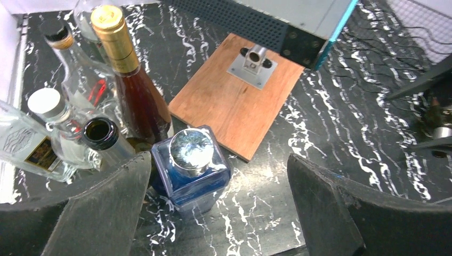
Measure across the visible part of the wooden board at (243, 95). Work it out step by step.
Actual size ≈ 21.8 cm
Endpoints: (199, 69), (276, 115)
Size in the image = √((276 - 199)² + (115 - 69)²) = 90 px
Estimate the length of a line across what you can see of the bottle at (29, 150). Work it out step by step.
Actual size ≈ 7.0 cm
Endpoints: (20, 168), (43, 126)
Size in the image = √((43 - 20)² + (168 - 126)²) = 48 px
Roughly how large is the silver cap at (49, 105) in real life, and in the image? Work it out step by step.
Actual size ≈ 3.6 cm
Endpoints: (35, 91), (58, 114)
Size in the image = √((58 - 35)² + (114 - 91)²) = 33 px
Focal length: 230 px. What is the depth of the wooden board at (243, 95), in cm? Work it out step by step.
Depth = focal length × actual size / size in the image = 230 × 21.8 / 90 = 55.7 cm
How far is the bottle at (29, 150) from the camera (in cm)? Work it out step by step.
Depth = focal length × actual size / size in the image = 230 × 7.0 / 48 = 33.5 cm
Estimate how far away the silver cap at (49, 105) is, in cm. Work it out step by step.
Depth = focal length × actual size / size in the image = 230 × 3.6 / 33 = 25.1 cm
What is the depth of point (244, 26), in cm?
25.7
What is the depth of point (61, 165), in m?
0.404
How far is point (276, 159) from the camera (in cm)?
51.0
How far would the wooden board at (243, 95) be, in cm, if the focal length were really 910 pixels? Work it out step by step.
Depth = focal length × actual size / size in the image = 910 × 21.8 / 90 = 220.4 cm
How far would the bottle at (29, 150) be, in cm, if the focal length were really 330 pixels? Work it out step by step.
Depth = focal length × actual size / size in the image = 330 × 7.0 / 48 = 48.1 cm
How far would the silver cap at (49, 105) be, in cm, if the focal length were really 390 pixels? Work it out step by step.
Depth = focal length × actual size / size in the image = 390 × 3.6 / 33 = 42.5 cm
